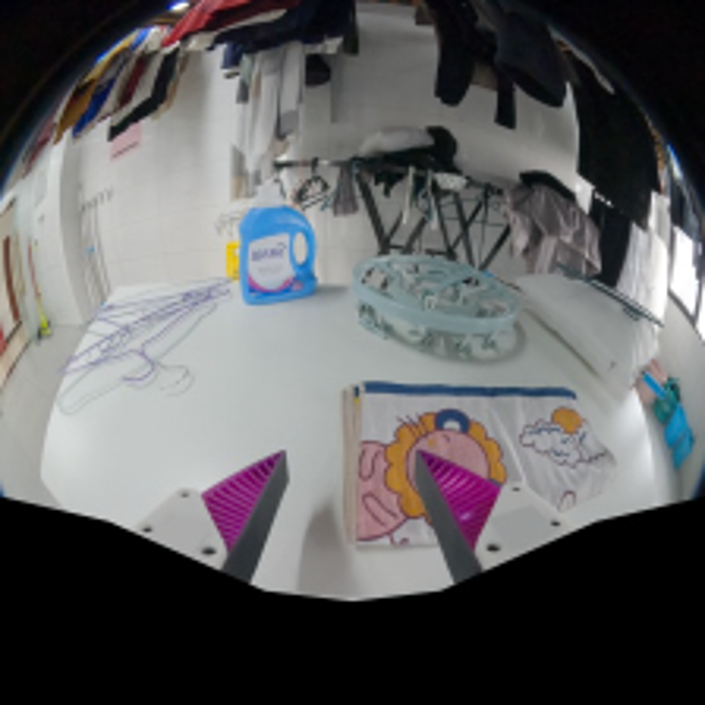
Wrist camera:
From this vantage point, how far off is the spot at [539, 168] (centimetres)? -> 113.6 cm
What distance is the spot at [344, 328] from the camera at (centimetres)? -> 45.8 cm
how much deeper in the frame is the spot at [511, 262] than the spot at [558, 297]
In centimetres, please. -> 106.3 cm
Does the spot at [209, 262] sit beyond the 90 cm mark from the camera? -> Yep
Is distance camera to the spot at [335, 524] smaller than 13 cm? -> Nope
